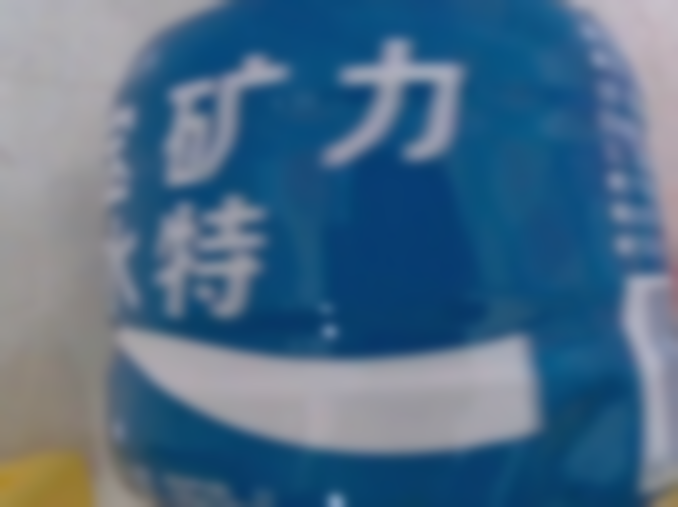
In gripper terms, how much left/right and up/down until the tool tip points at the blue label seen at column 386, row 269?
The offset is 0.3 cm to the right and 4.7 cm up.
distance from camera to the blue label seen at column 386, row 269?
The camera is 5.5 cm from the blue label seen at column 386, row 269.
